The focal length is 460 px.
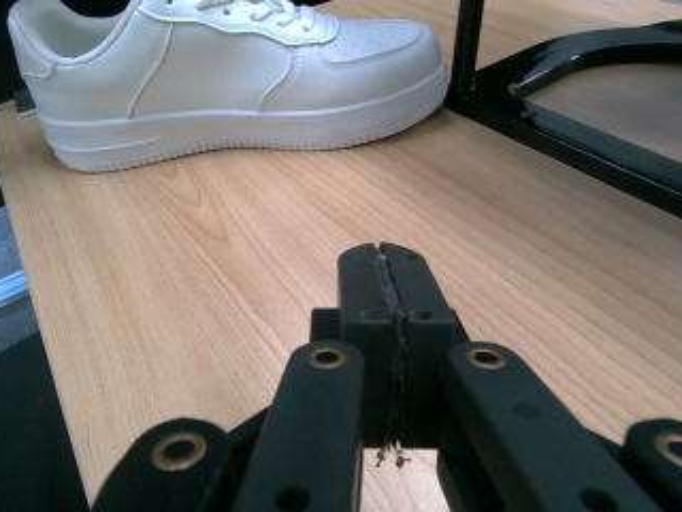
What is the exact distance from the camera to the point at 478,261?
232 millimetres

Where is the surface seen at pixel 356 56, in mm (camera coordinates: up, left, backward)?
(121, -10, -280)

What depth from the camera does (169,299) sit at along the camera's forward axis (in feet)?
0.751

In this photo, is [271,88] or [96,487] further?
[271,88]

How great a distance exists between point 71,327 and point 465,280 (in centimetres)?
19.1

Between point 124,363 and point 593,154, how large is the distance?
0.274 metres

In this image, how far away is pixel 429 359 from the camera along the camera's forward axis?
0.077 m

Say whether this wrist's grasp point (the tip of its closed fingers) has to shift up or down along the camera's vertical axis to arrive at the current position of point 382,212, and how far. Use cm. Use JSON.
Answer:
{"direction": "up", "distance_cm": 3.1}

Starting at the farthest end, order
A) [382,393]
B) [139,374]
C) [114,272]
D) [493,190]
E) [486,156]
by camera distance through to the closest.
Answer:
1. [486,156]
2. [493,190]
3. [114,272]
4. [139,374]
5. [382,393]

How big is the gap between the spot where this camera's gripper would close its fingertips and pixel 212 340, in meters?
0.122

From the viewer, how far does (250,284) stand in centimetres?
23.2

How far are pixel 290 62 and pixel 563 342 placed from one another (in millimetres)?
212

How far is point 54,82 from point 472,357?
30.0cm

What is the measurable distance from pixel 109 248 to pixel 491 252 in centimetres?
20.8

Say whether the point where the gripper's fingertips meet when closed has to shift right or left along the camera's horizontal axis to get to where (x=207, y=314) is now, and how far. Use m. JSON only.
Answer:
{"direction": "left", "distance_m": 0.072}

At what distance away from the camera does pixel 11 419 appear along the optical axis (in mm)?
222

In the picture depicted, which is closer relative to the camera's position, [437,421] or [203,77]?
[437,421]

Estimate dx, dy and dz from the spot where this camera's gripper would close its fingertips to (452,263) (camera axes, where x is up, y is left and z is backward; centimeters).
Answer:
(0.3, -4.8, -12.0)

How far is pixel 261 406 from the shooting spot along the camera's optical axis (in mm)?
185

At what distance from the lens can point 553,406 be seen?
60 millimetres

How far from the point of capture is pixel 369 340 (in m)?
0.077

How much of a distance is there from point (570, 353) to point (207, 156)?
0.822 ft

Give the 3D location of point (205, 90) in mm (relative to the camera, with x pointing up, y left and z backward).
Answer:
(102, 84, -285)

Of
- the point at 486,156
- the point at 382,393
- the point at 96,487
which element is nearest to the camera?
the point at 382,393

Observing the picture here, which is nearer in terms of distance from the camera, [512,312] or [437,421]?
[437,421]

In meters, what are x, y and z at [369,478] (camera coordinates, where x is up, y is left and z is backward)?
(-0.078, -0.010, -0.162)

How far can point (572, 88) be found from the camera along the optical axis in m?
0.347
